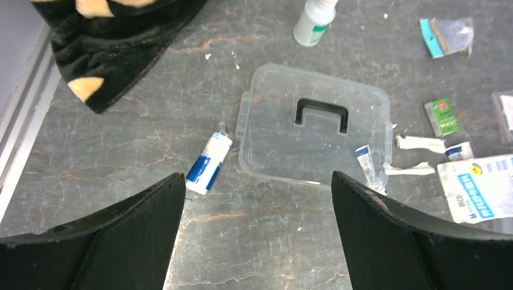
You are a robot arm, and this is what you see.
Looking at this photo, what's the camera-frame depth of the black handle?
approximately 37.9 cm
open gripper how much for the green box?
approximately 3.7 cm
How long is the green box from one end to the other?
approximately 5.7 cm
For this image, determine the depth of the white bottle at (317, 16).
approximately 36.1 cm
